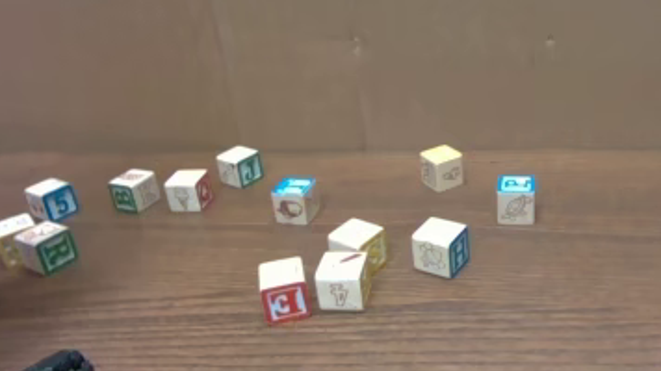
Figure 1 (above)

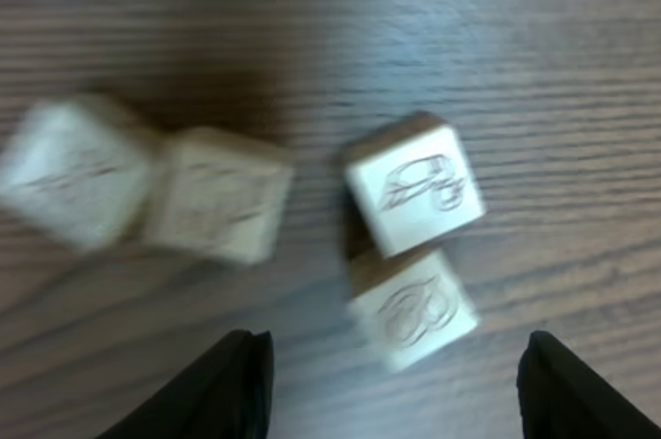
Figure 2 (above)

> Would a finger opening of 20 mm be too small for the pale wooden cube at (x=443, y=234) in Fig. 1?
Yes
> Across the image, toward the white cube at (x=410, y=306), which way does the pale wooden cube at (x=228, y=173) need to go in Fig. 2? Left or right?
Right
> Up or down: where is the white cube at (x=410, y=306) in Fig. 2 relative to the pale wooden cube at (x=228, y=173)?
Down
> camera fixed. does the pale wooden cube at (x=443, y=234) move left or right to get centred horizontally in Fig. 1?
Left
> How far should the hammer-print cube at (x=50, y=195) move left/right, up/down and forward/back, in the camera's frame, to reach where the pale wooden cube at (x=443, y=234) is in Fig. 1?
Right 348 mm; down 22 mm; back 108 mm
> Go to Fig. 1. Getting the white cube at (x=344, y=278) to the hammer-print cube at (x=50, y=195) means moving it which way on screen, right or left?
Left
